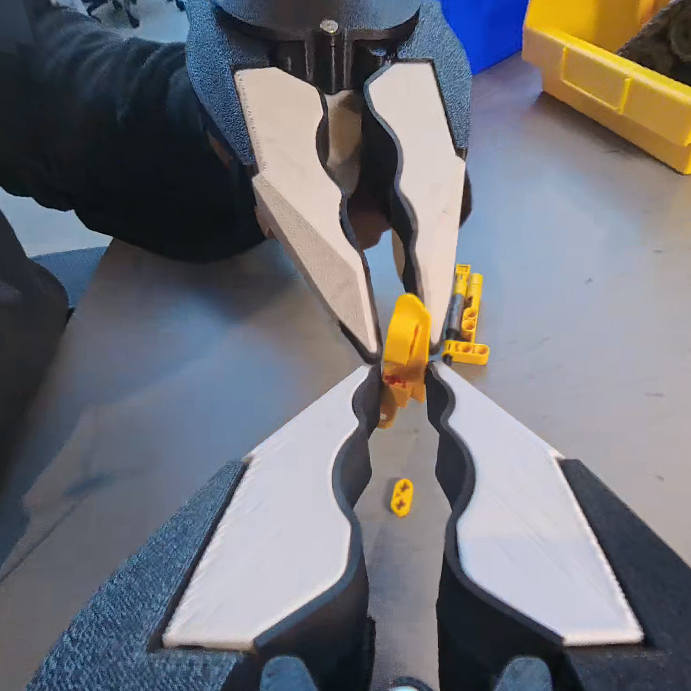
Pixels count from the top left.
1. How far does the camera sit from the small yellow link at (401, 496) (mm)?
185 millimeters from the camera.
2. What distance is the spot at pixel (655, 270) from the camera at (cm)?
About 25.6 centimeters.
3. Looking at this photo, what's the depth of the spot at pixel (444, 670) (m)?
Maybe 0.139 meters.
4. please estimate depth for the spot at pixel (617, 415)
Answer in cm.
It's 19.4 centimeters away.
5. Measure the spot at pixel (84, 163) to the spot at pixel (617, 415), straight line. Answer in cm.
It's about 34.9 centimeters.
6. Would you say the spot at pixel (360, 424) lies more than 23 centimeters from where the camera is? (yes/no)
no
